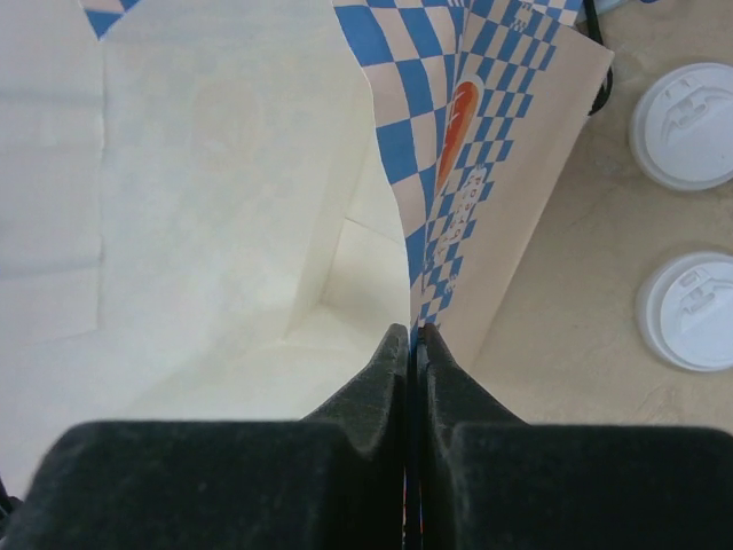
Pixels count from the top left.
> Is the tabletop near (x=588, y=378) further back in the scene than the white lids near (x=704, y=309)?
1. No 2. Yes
2
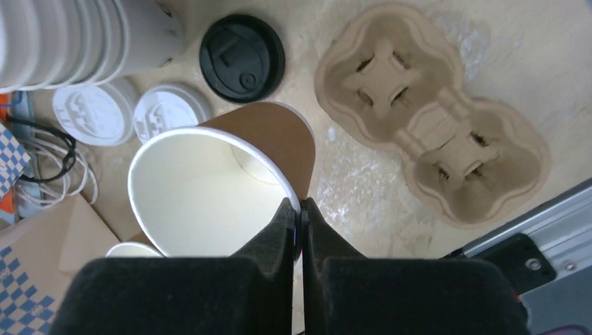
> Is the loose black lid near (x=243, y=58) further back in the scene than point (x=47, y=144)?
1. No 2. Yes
1
